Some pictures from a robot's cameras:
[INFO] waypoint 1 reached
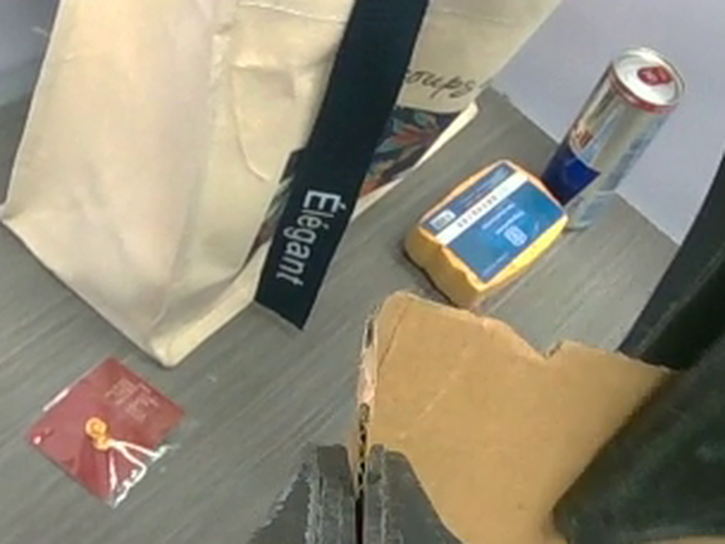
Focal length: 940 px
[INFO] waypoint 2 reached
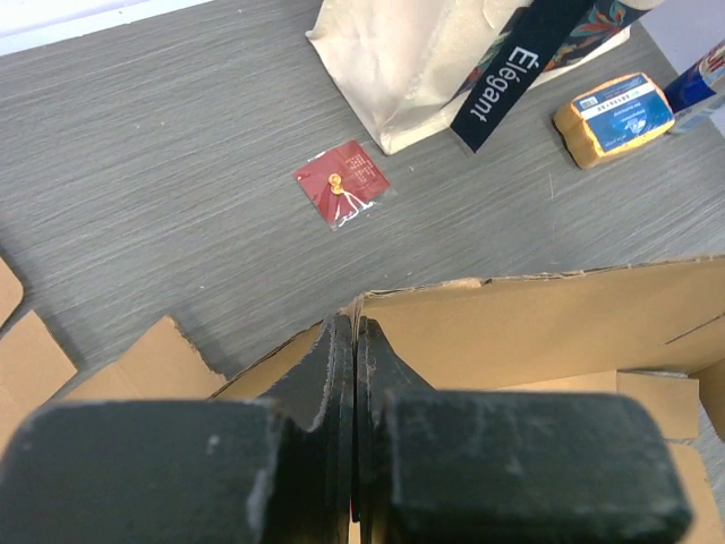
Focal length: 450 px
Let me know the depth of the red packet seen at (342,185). 0.398 meters
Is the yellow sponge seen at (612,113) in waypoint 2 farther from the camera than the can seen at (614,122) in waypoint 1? no
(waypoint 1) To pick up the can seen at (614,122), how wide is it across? 0.049 meters
